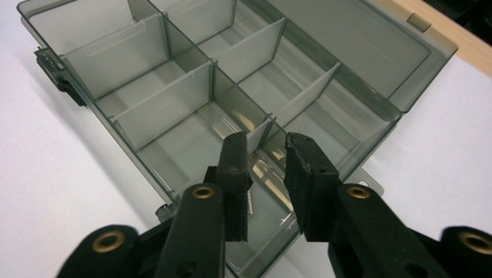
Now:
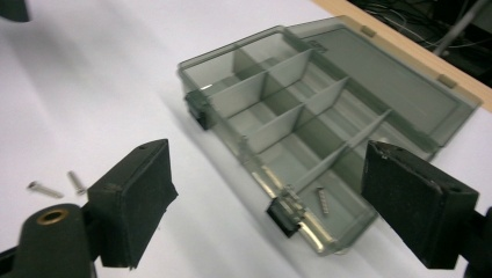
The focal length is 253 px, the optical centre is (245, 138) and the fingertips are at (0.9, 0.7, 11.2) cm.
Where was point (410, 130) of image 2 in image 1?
[364, 91]
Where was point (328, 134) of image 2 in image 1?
[251, 105]
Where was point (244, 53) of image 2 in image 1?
out of view
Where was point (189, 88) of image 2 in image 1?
[38, 45]
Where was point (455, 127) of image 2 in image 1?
[424, 84]
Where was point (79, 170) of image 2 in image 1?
out of view
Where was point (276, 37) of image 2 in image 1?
out of view
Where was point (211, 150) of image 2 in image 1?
[93, 133]
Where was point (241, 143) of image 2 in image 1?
[112, 126]
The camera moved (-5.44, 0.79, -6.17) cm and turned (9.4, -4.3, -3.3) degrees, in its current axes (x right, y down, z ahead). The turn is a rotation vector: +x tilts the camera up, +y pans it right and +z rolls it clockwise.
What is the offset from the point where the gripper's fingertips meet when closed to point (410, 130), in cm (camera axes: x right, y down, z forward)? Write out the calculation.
Match in image 1: (364, 91)
Lens distortion: small
With the camera's turn undone = (364, 91) rotated by (-9.4, 4.3, 3.3) degrees = (387, 140)
Parallax in x = 387 - 410 = -23 px
Pixels from centre = 387 - 245 = 142 px
Depth = (focal length * move right - pixels from centre * move ahead) / parallax = (253 * (-5.44) - 142 * (-6.17)) / (-23) = (-1376.32 - (-876.14)) / (-23) = -500.18 / (-23) = 21.7 cm
Right of the camera = (x - centre x) * depth / focal length = (410 - 245) * 21.7 / 253 = 14.2 cm
Down from the camera = (y - centre y) * depth / focal length = (130 - 138) * 21.7 / 253 = -0.7 cm
Offset = (right, down, depth) - fingertips = (14.2, -0.7, 21.7) - (0.9, 0.7, 11.2) = (13.3, -1.4, 10.5) cm
Is that point where the fingertips would close? no
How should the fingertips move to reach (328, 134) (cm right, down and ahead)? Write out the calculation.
Match in image 1: (251, 105)
Lens distortion: small
With the camera's turn undone = (251, 105) rotated by (-9.4, 4.3, 3.3) degrees = (271, 148)
Parallax in x = 271 - 328 = -57 px
Pixels from centre = 271 - 245 = 26 px
Depth = (focal length * move right - pixels from centre * move ahead) / parallax = (253 * (-5.44) - 26 * (-6.17)) / (-57) = (-1376.32 - (-160.42)) / (-57) = -1215.9 / (-57) = 21.3 cm
Right of the camera = (x - centre x) * depth / focal length = (328 - 245) * 21.3 / 253 = 7.0 cm
Down from the camera = (y - centre y) * depth / focal length = (134 - 138) * 21.3 / 253 = -0.3 cm
Offset = (right, down, depth) - fingertips = (7.0, -0.3, 21.3) - (0.9, 0.7, 11.2) = (6.1, -1.0, 10.1) cm
Is that point where the fingertips would close? no
